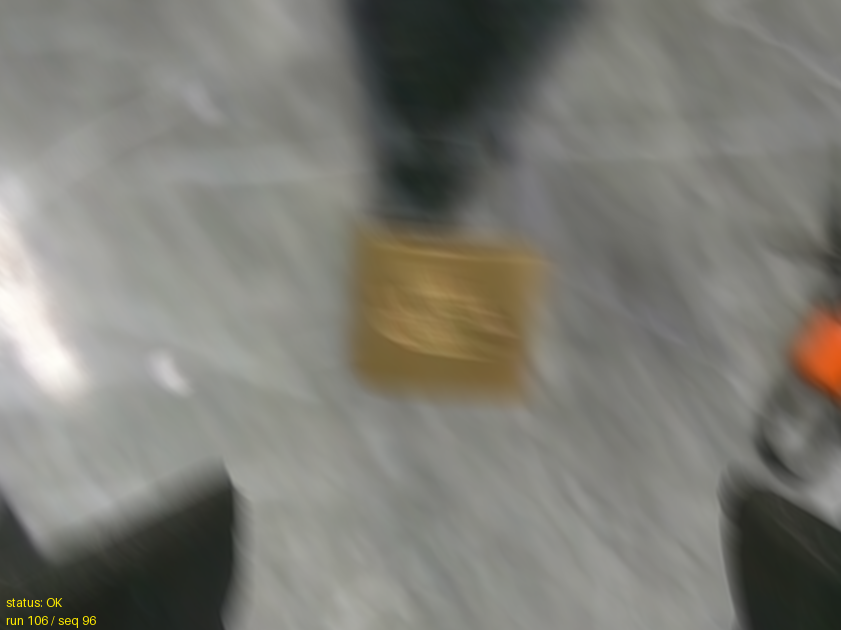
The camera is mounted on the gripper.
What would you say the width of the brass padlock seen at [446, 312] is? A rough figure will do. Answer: Roughly 4 cm.
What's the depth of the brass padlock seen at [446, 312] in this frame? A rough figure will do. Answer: Roughly 16 cm.
